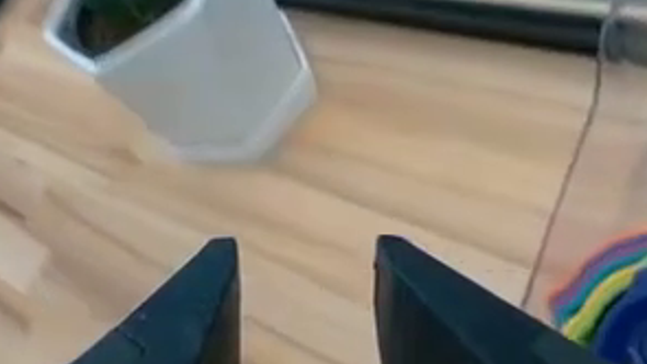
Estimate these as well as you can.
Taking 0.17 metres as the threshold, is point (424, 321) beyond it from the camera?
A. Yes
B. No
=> B
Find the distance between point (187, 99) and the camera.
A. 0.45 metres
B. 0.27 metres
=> A
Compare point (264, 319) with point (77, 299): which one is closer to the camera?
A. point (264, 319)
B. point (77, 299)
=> A
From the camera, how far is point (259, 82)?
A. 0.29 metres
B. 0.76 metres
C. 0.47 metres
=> C
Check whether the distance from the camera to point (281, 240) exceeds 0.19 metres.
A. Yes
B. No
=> A
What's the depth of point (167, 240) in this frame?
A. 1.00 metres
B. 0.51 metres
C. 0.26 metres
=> B
